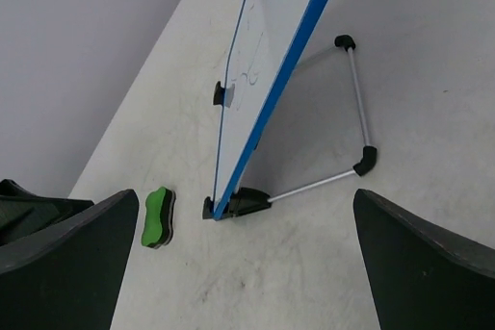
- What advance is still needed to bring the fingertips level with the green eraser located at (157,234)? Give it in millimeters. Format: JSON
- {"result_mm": 126}
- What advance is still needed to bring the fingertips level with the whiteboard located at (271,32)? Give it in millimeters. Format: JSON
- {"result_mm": 107}
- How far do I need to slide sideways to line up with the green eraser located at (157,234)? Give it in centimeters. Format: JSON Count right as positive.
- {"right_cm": -10.3}
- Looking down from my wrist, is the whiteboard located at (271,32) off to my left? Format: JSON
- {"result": false}
